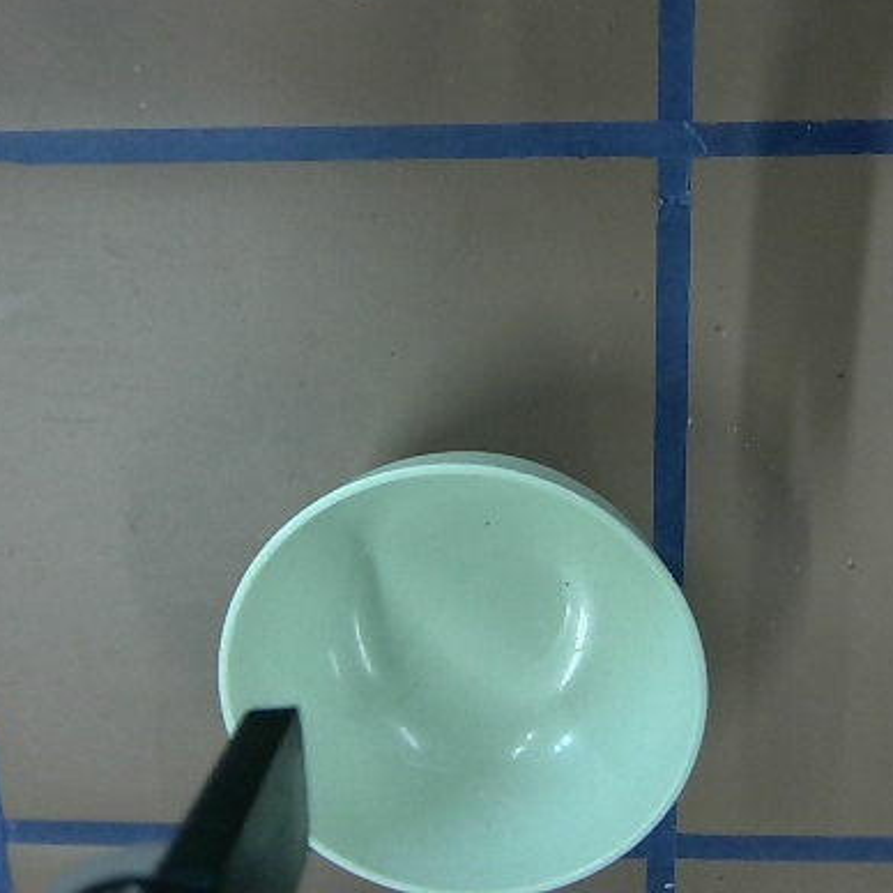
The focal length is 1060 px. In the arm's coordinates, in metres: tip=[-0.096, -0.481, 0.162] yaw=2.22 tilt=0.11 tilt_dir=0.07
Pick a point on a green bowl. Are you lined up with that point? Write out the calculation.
Green bowl: at (484, 652)
Where the gripper would land: (618, 427)
Error right in the image: about -0.045 m
Error up in the image: about -0.075 m
Image right, in the arm's axes = (cos(yaw), sin(yaw)) = (cos(2.22), sin(2.22)) = (-0.605, 0.797)
Image up, in the arm's axes = (-sin(yaw), cos(yaw)) = (-0.797, -0.605)
Move = error right * image right + error up * image up = -0.045 * (-0.605, 0.797) + (-0.075) * (-0.797, -0.605) = (0.087, 0.010) m
New position = tip + move = (-0.096, -0.481) + (0.087, 0.010) = (-0.009, -0.471) m
Distance to move = sqrt(0.087^2 + 0.010^2) = 0.088 m
Lined up (within 0.02 m)? 0.088 >= 0.02, so no
